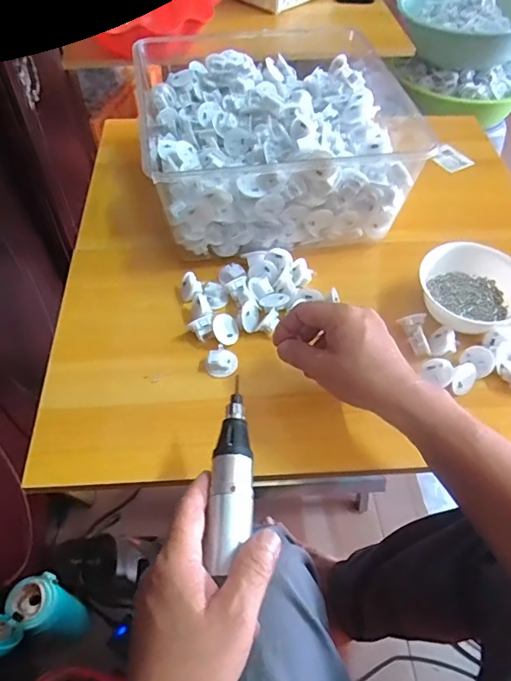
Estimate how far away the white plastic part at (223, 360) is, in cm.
51.6
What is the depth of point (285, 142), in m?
0.56
